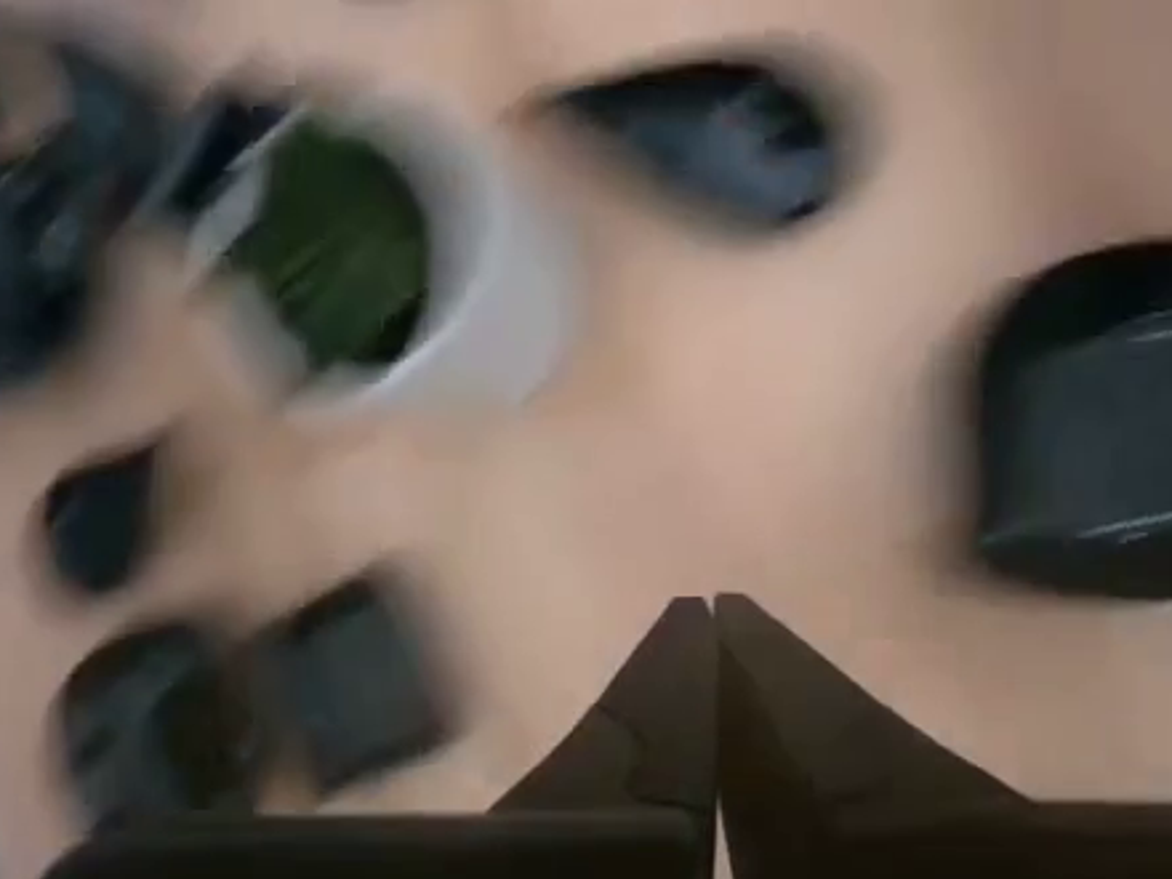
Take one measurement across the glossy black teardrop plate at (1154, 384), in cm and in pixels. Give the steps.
Physical size ≈ 8.3 cm
Opposite edges: (1161, 243), (1161, 597)
Size in the image = 597 − 243 = 354 px
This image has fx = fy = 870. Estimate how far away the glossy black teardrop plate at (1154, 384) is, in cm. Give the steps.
Depth = focal length × physical size / size in the image = 870 × 8.3 / 354 = 20.4 cm
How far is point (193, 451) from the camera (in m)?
0.315
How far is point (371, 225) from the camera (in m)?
0.196
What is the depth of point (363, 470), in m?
0.294
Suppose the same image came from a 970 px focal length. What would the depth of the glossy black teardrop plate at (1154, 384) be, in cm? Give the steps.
Depth = focal length × physical size / size in the image = 970 × 8.3 / 354 = 22.7 cm
